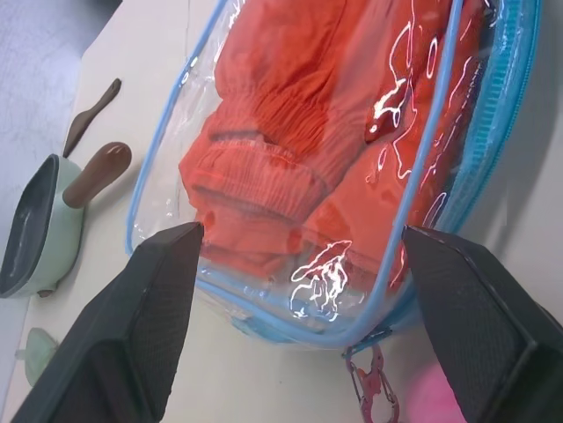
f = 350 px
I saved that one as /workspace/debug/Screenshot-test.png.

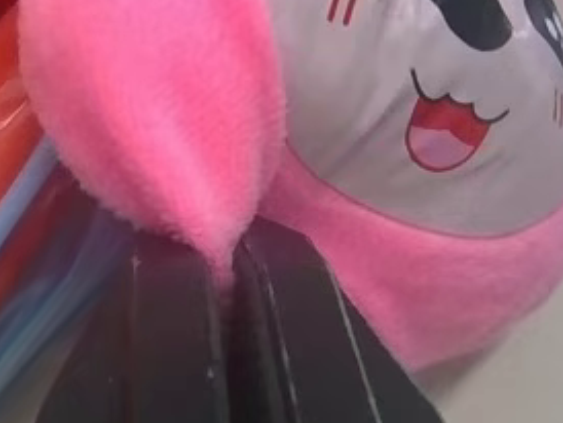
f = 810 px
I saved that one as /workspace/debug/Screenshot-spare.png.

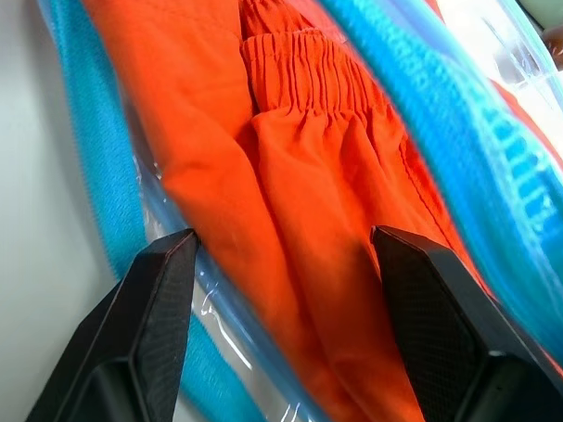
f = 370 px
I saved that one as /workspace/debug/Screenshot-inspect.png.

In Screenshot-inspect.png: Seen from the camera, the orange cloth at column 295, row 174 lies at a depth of 10.1 cm.
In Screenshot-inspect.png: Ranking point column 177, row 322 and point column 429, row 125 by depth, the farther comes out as point column 429, row 125.
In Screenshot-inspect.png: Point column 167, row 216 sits 10.0 cm from the camera.
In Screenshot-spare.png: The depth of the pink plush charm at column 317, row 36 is 10.2 cm.
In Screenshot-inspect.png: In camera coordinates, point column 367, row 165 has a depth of 12.0 cm.
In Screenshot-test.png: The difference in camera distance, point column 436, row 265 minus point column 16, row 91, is -54.2 cm.
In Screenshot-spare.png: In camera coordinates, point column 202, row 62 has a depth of 9.1 cm.
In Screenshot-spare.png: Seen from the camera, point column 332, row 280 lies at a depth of 8.1 cm.
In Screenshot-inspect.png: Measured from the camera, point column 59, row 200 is 9.6 cm away.
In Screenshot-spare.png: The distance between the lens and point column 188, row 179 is 8.3 cm.
